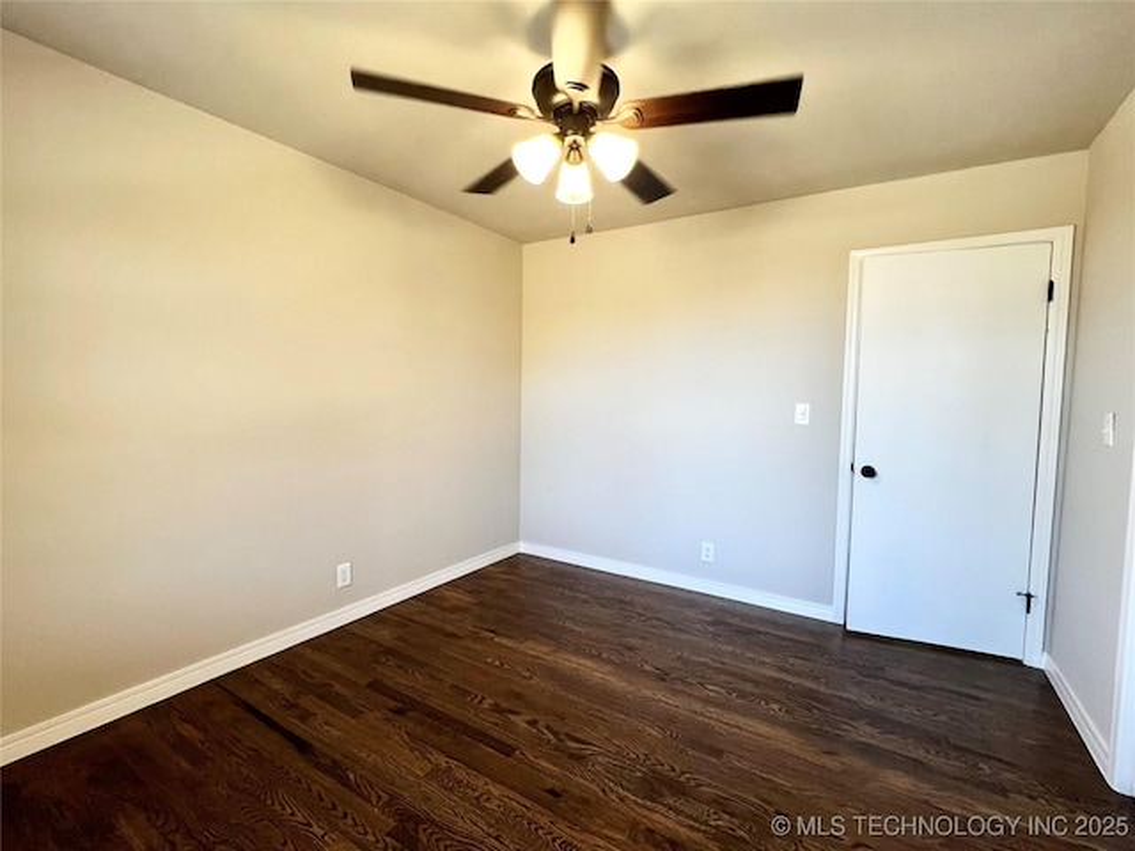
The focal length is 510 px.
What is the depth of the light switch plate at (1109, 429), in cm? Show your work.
Opposite edges: (1109, 412), (1108, 447)
True size ≈ 12.9 cm
Size in the image = √((1109 − 1108)² + (447 − 412)²) = 35 px
Distance from the camera = focal length × true size / size in the image = 510 × 12.9 / 35 = 188.0 cm
